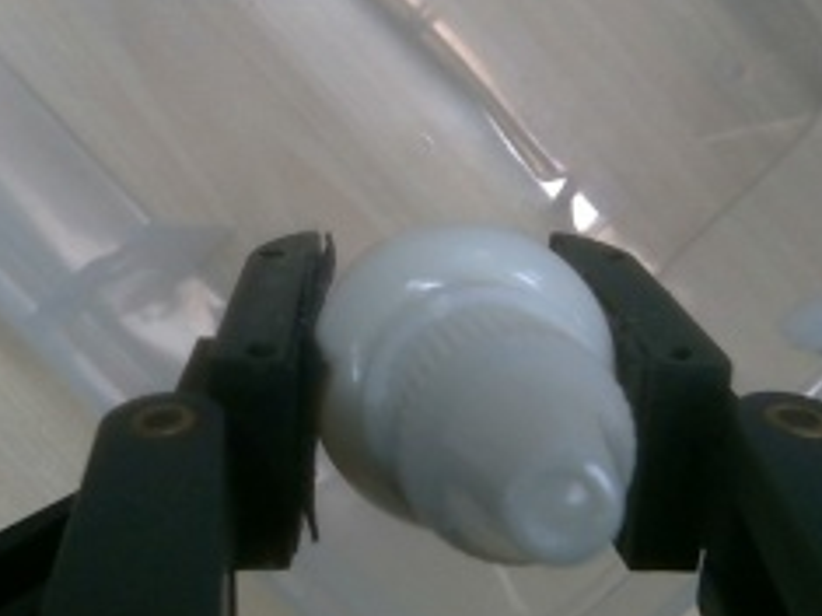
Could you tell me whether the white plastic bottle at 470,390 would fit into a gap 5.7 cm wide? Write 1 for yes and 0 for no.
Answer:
1
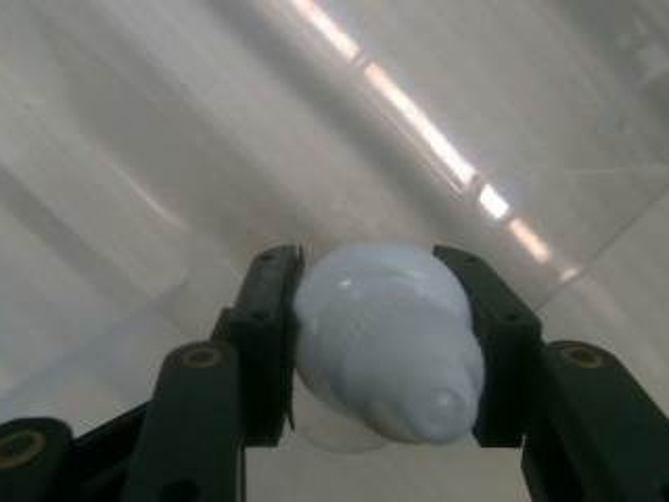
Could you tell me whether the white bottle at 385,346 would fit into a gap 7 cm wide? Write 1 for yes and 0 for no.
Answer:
1
